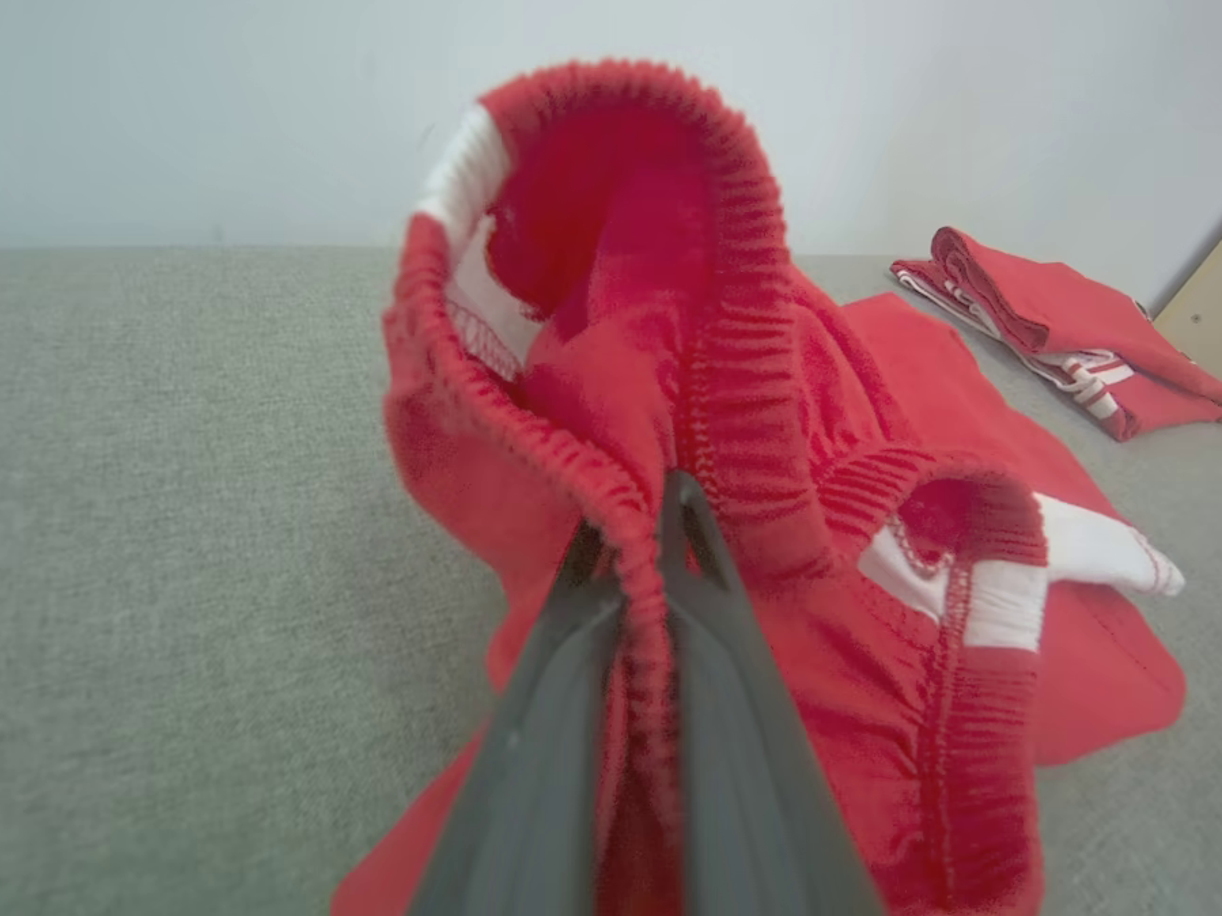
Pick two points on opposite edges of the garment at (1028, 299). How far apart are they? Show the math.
Real size ≈ 18.9 cm
Edges: (937, 233), (1194, 420)
Size in the image = √((1194 - 937)² + (420 - 233)²) = 318 px
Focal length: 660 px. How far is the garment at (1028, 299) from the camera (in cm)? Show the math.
Depth = focal length × real size / size in the image = 660 × 18.9 / 318 = 39.2 cm
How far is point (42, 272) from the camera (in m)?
0.202
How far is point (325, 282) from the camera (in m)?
0.243
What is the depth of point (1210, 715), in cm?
21.4
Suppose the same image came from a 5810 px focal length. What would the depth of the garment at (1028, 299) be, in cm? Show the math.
Depth = focal length × real size / size in the image = 5810 × 18.9 / 318 = 345.3 cm
